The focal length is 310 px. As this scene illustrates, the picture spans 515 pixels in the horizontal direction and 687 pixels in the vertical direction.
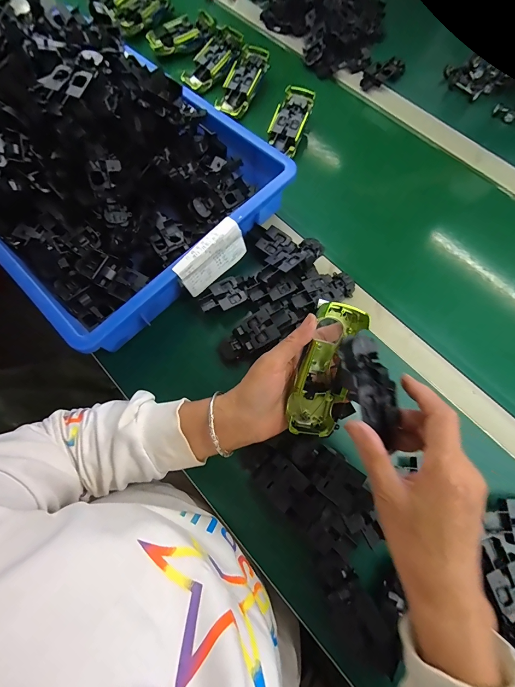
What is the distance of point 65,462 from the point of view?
289 mm

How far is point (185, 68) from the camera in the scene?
1.969 ft

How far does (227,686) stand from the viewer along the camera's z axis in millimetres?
177

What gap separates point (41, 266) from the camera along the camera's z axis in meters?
0.403

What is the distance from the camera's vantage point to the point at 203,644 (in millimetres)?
198

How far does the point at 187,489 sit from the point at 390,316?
36.2 centimetres

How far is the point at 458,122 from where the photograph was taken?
0.594 metres

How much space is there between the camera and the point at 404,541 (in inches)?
8.20

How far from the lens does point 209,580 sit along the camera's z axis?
0.231 meters

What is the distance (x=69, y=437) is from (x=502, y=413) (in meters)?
0.493

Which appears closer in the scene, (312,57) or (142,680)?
(142,680)

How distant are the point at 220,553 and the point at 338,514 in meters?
0.129

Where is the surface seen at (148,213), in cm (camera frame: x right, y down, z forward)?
(-15.2, -18.1, 42.7)

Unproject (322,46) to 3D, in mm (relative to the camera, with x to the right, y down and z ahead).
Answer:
(123, -560, 576)

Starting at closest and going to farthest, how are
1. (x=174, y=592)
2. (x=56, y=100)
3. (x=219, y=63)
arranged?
(x=174, y=592) → (x=56, y=100) → (x=219, y=63)

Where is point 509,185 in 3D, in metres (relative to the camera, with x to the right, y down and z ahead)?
(0.416, -0.260, 0.504)

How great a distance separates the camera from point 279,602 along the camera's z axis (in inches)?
13.96

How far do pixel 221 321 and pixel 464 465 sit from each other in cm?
32.4

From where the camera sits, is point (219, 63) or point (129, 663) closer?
point (129, 663)

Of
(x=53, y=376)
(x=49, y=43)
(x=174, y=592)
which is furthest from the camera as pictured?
(x=53, y=376)

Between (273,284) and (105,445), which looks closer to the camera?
(105,445)

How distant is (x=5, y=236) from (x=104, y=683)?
46.8cm

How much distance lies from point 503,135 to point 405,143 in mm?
187
